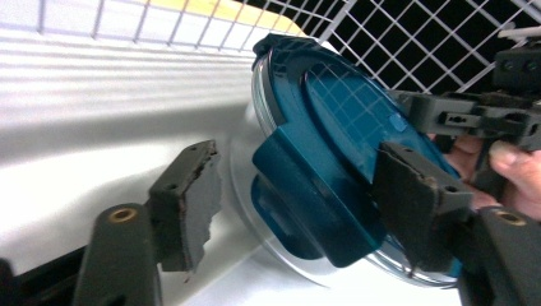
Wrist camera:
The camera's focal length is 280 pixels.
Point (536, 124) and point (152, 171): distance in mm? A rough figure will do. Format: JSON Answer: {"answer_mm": 224}
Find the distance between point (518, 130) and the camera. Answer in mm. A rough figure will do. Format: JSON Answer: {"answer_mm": 169}
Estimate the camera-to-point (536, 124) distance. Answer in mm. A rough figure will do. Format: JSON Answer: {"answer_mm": 168}
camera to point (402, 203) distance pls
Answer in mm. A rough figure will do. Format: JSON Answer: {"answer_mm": 84}
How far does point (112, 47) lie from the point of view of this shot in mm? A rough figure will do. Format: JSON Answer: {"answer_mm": 171}
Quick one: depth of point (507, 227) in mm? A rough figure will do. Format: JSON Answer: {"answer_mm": 63}
